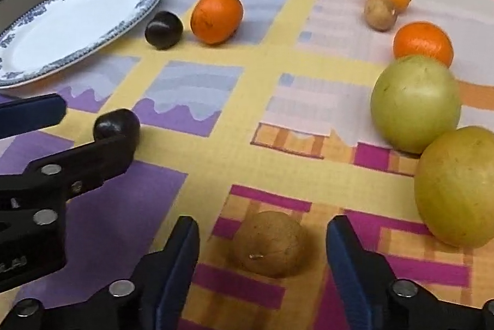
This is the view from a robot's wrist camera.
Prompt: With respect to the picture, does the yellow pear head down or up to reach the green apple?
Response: up

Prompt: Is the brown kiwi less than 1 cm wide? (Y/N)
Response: N

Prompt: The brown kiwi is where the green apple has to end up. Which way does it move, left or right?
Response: left

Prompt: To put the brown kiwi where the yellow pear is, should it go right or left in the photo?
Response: right

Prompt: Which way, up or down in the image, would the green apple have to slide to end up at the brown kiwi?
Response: down

